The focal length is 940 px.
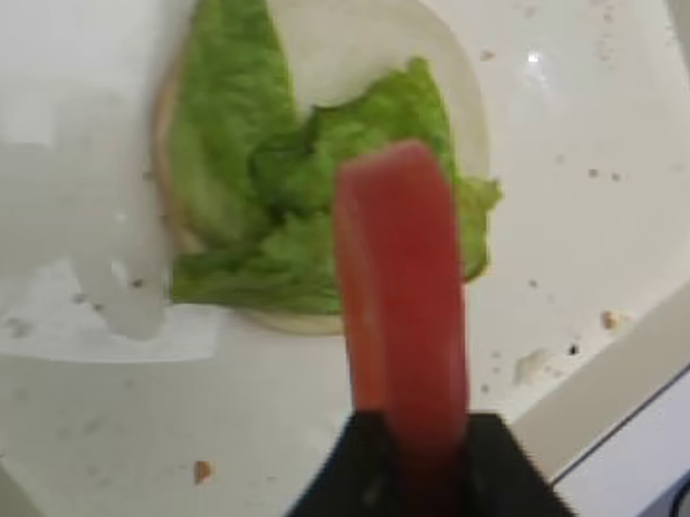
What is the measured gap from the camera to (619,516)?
0.332 meters

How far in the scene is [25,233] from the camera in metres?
0.232

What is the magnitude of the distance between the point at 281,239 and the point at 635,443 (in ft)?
0.568

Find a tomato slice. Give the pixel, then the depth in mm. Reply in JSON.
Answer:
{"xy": [402, 281], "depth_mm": 111}

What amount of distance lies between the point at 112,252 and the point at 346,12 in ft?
0.276

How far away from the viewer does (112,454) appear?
251 mm

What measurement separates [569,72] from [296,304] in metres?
0.118

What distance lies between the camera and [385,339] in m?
0.111

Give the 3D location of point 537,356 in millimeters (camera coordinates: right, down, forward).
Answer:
(62, 32, 302)

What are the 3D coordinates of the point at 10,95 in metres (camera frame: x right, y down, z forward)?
(-0.077, -0.038, 0.226)

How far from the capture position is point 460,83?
0.256 m

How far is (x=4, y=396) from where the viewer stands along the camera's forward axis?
0.238 m

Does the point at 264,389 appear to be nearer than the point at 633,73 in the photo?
Yes

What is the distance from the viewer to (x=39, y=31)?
0.225 m

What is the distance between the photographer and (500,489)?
93 millimetres

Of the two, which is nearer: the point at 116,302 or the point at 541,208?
the point at 116,302

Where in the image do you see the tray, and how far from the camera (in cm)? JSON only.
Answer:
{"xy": [650, 135], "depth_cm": 30.3}
